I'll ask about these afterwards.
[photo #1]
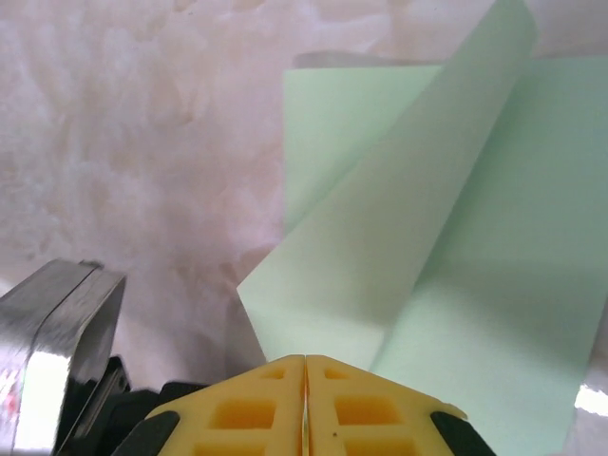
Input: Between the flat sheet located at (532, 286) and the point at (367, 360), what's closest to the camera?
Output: the flat sheet located at (532, 286)
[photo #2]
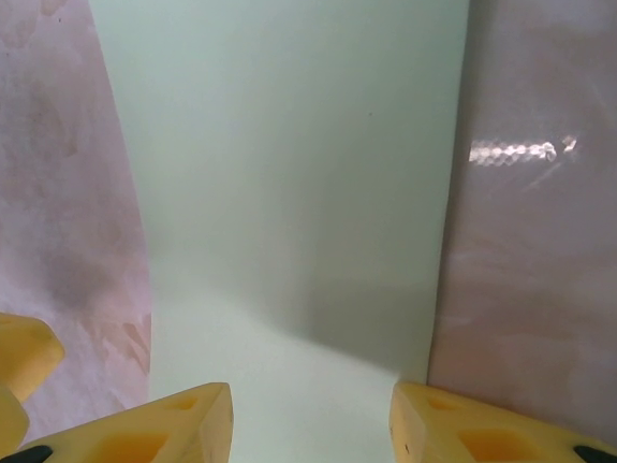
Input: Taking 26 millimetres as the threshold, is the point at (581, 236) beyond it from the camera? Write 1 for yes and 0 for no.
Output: 1
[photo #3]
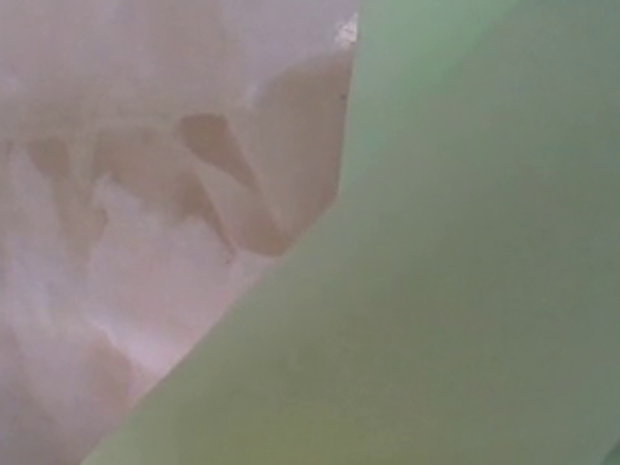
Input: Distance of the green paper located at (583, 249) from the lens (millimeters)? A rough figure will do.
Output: approximately 96 millimetres
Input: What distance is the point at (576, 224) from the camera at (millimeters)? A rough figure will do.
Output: approximately 96 millimetres
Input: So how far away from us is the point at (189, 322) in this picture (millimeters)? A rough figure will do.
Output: approximately 137 millimetres
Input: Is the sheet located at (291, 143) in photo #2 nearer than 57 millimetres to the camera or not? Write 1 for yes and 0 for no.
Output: 0
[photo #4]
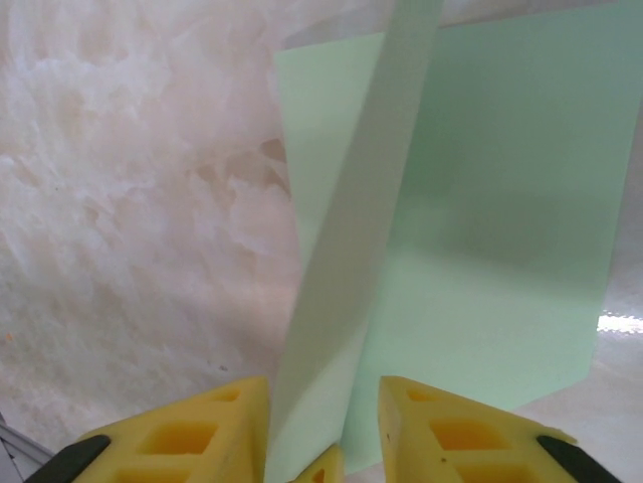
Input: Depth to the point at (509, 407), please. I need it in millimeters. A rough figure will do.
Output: approximately 127 millimetres
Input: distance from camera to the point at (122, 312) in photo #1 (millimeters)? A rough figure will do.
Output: approximately 245 millimetres
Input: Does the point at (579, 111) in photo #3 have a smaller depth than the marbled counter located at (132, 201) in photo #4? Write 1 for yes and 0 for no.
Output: 1
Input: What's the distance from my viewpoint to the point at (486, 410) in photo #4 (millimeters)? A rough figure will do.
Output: approximately 72 millimetres
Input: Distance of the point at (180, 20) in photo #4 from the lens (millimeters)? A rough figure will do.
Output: approximately 139 millimetres
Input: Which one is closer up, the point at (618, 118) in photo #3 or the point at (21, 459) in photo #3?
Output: the point at (618, 118) in photo #3
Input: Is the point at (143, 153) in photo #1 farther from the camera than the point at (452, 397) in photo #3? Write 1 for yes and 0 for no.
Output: 1
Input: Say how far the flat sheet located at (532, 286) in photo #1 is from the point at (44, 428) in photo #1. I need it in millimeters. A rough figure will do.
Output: approximately 128 millimetres
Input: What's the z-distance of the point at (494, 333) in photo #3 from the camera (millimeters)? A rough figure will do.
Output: approximately 101 millimetres
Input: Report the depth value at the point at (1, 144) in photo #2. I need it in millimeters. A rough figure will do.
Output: approximately 183 millimetres
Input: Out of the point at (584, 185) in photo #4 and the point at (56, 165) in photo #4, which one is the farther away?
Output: the point at (56, 165) in photo #4
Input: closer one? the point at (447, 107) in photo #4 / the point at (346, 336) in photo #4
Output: the point at (447, 107) in photo #4
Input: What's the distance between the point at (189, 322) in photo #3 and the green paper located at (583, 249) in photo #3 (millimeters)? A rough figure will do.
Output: approximately 64 millimetres
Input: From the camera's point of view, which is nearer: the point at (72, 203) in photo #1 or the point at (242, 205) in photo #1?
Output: the point at (242, 205) in photo #1
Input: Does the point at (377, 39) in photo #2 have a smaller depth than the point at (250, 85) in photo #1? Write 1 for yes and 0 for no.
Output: 1
